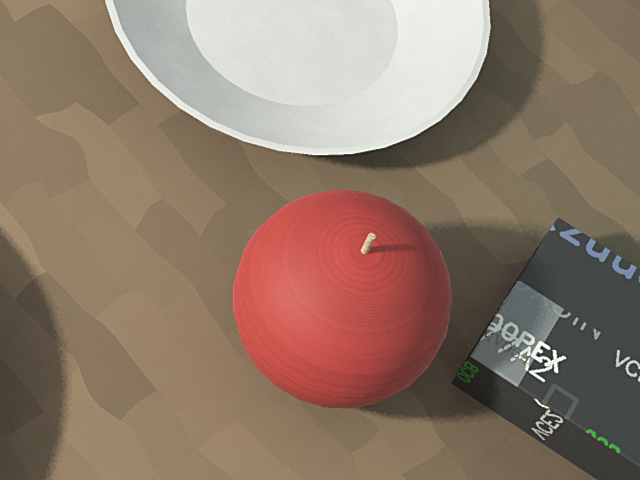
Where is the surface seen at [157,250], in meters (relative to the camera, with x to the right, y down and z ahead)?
(-0.062, 0.004, 0.513)

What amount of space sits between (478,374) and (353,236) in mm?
82

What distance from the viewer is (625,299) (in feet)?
1.68

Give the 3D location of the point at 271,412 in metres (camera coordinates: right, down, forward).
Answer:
(-0.018, 0.063, 0.490)

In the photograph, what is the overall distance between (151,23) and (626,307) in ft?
0.72

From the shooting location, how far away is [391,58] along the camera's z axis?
0.57m

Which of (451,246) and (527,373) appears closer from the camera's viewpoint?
(527,373)

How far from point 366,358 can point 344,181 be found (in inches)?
4.66

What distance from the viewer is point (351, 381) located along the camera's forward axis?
17.70 inches

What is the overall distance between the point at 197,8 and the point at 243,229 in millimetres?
105

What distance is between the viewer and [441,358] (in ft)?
1.69

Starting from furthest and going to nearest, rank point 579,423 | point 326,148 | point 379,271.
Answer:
point 326,148, point 579,423, point 379,271

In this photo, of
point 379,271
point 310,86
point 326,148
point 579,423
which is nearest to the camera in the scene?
point 379,271

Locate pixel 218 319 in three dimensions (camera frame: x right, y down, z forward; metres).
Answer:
(-0.038, 0.030, 0.504)

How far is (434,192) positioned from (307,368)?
0.13m

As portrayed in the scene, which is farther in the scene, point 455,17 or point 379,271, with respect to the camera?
point 455,17

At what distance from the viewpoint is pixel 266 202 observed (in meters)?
0.53

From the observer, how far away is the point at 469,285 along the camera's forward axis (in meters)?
0.53

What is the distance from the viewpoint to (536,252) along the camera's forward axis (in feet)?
1.69

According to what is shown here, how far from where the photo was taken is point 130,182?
52.5cm

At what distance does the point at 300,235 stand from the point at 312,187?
91mm

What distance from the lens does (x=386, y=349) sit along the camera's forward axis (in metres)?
0.45

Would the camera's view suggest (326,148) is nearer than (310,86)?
Yes
